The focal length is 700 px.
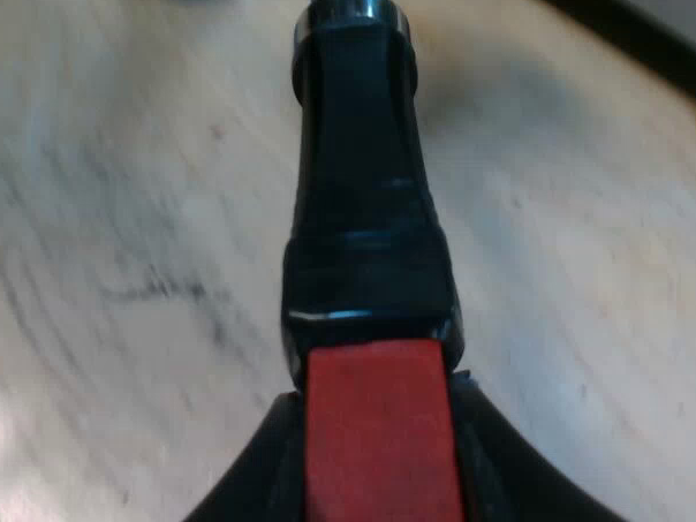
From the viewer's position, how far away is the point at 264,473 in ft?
0.271

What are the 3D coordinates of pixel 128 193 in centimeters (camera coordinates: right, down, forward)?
(-7.3, -2.3, 23.8)

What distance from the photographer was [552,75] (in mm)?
254

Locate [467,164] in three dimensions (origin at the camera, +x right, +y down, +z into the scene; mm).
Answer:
(40, -33, 238)

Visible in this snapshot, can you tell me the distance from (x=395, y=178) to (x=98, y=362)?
0.134m

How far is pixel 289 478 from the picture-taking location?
0.084 meters

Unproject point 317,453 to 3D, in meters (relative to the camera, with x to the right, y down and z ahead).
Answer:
(-0.004, 0.024, 0.089)

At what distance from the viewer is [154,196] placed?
23.7 cm

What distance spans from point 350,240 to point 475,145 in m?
0.147

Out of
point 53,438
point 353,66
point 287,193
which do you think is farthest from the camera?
point 287,193

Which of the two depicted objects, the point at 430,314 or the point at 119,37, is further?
the point at 119,37

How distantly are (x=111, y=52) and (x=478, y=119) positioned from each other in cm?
13.8

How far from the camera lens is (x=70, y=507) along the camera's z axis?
0.626 feet

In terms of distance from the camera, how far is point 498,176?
0.235 metres

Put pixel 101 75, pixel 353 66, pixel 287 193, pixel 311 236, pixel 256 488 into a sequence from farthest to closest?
1. pixel 101 75
2. pixel 287 193
3. pixel 353 66
4. pixel 311 236
5. pixel 256 488

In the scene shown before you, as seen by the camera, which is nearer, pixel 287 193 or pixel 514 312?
pixel 514 312

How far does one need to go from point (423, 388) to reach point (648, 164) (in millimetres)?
174

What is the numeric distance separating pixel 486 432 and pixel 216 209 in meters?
0.164

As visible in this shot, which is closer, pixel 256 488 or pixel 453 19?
pixel 256 488

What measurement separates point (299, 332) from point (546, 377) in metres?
0.124

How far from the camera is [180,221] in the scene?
0.232m

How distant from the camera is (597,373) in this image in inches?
7.91

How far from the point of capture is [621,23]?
0.797 feet
